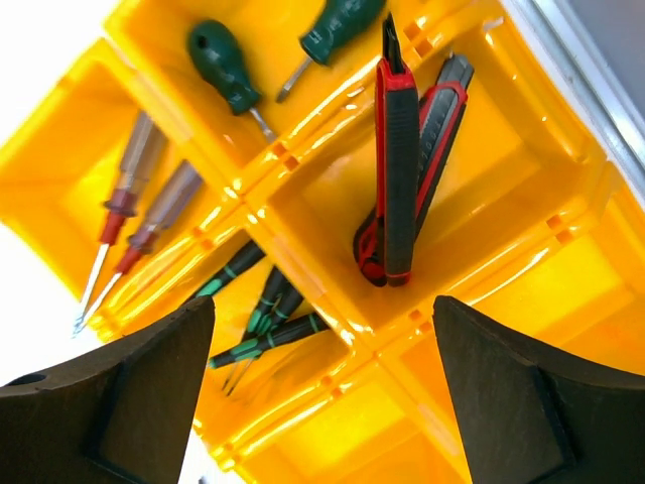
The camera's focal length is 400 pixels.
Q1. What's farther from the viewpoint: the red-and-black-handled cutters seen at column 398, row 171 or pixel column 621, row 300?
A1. Pixel column 621, row 300 is further.

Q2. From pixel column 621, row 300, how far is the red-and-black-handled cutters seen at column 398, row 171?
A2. approx 21.0 centimeters

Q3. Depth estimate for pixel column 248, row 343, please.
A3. I'd estimate 30.1 centimeters.

